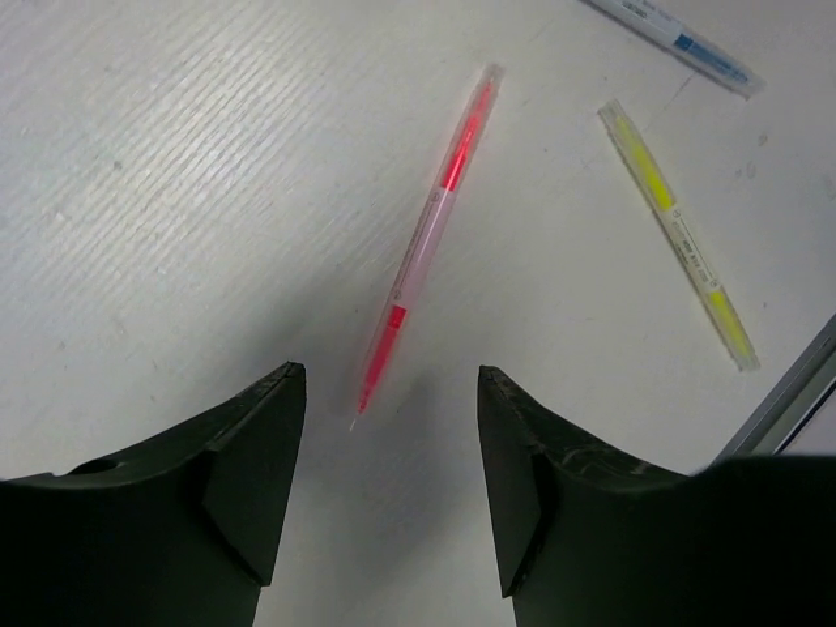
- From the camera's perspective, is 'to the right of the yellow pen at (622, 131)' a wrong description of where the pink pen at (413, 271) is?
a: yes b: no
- a
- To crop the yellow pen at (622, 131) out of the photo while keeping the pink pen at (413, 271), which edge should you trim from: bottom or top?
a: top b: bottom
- a
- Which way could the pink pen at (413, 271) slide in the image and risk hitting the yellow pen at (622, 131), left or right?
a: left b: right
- b
